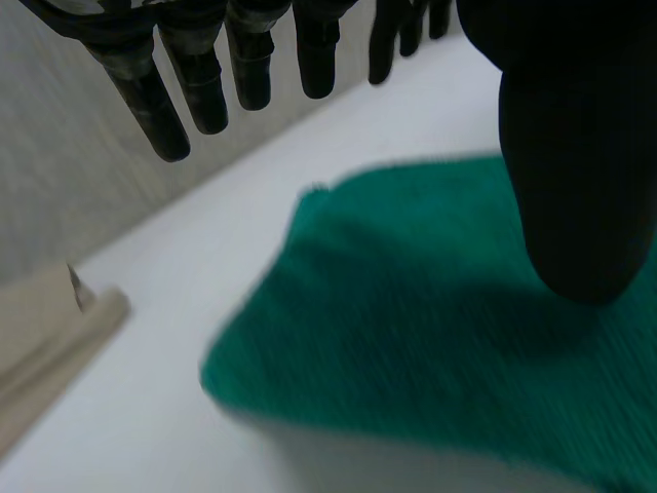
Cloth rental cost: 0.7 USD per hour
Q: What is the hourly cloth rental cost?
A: 0.7 USD
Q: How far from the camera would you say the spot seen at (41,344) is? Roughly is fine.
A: It's 0.32m away.
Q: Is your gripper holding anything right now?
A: Nothing clearly visible in its grip
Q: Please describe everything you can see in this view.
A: Dark robotic fingers reach in from the top of the view, with a thick dark digit on the right. Below them a green, fuzzy-looking cloth lies on a white surface, and part of a beige cloth shows at the left edge. A plain grey area fills the upper left.
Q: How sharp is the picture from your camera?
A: Blurry, especially beyond the fingers
